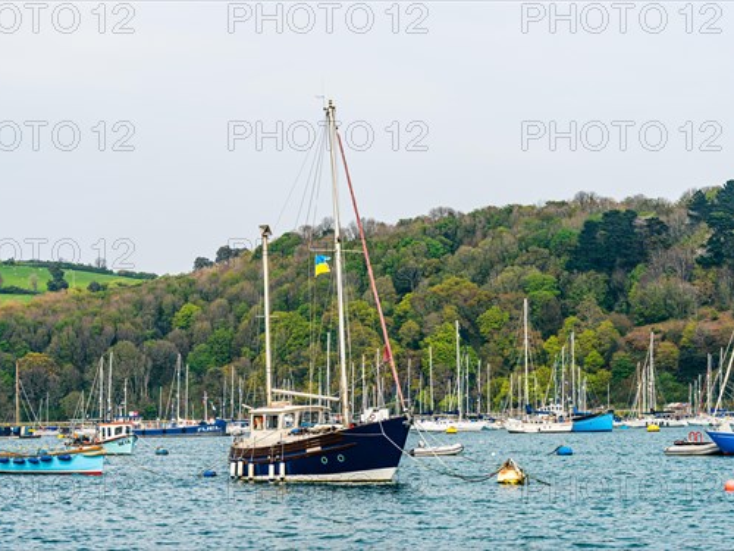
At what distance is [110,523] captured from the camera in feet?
179

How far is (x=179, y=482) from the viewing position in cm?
7622

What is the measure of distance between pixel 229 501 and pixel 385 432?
771 centimetres

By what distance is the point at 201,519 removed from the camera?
2163 inches

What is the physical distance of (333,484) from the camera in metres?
63.3

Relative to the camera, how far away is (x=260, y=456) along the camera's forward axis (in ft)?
209

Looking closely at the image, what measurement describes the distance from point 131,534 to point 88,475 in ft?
93.1

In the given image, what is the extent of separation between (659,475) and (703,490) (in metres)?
10.2

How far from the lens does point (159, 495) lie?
221 feet

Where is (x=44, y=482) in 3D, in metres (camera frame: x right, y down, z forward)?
(-17.83, 11.45, 73.75)

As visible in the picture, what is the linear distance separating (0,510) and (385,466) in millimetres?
17399

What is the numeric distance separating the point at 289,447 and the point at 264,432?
1.95 m

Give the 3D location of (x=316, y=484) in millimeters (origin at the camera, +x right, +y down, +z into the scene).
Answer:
(-2426, 9987, 63821)

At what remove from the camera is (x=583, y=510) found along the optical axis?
5678 cm

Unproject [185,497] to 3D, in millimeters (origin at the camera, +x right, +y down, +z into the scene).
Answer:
(-8941, 10932, 65717)

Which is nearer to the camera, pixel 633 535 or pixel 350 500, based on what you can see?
pixel 633 535

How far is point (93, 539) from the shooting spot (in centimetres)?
4960

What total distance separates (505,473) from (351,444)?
11.1 m

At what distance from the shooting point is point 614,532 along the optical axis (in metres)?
49.5

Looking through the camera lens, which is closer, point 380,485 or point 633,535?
point 633,535

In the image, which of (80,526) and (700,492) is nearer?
(80,526)
